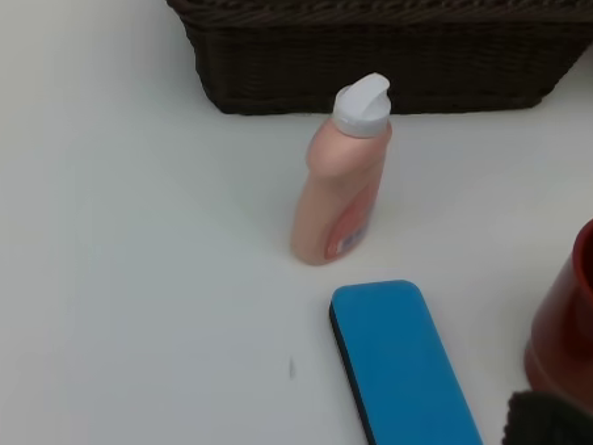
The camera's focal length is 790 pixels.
Q1. Is the red cup at pixel (592,303) leftward or rightward of the gripper?
A1. Right for the red cup at pixel (592,303).

Q2. Should the TCP slide left or right to align with the eraser at pixel (407,382)?
A2. From what I can see, right.

Q3. How far ahead of the fingertips is the eraser at pixel (407,382), measured along the gripper's pointing direction?
A3. 0.248 m from the fingertips.

